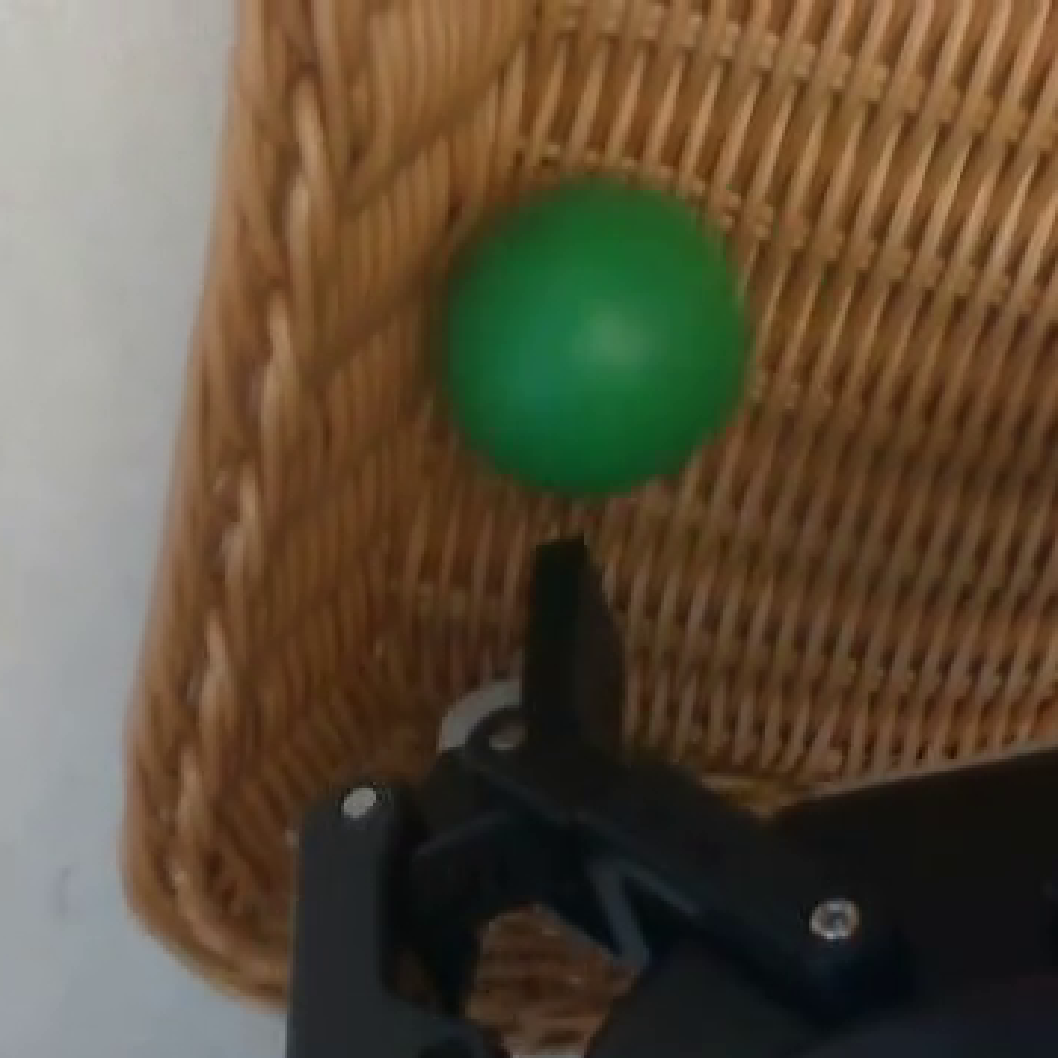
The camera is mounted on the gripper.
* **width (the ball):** 4.8 centimetres
